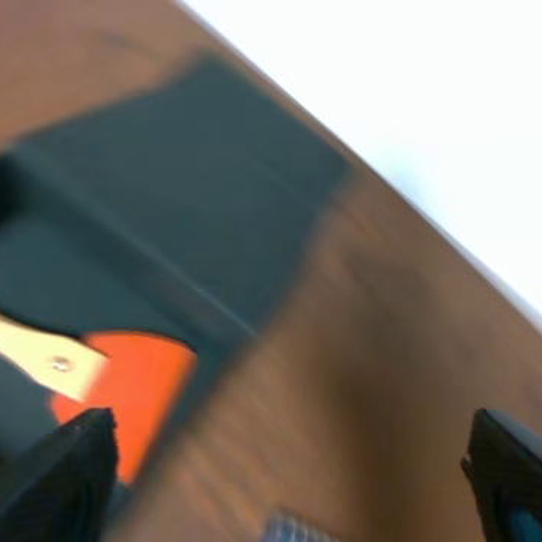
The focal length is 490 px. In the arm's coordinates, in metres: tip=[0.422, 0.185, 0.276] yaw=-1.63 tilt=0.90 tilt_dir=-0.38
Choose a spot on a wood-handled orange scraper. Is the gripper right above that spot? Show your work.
Wood-handled orange scraper: at (121, 371)
Where the gripper would land: (141, 469)
Gap right in the picture ≈ -0.022 m
Gap up in the picture ≈ 0.066 m
Picture right, in the arm's axes = (cos(yaw), sin(yaw)) = (cos(-1.63), sin(-1.63)) = (-0.059, -0.998)
Picture up, in the arm's axes = (-sin(yaw), cos(yaw)) = (0.998, -0.059)
Move = gap right * picture right + gap up * picture up = -0.022 * (-0.059, -0.998) + 0.066 * (0.998, -0.059) = (0.067, 0.018) m
Goal = tip + move = (0.422, 0.185) + (0.067, 0.018) = (0.489, 0.203) m
Length of the move = sqrt(0.067^2 + 0.018^2) = 0.069 m
Lined up (within 0.02 m)? 0.069 >= 0.02, so no
